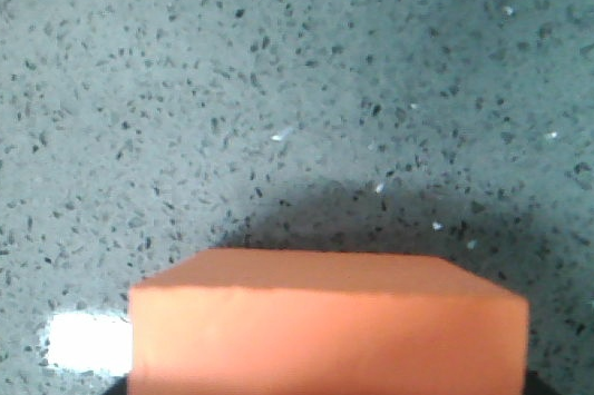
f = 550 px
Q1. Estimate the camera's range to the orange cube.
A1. About 78 mm.

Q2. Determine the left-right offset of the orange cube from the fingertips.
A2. 6 mm left.

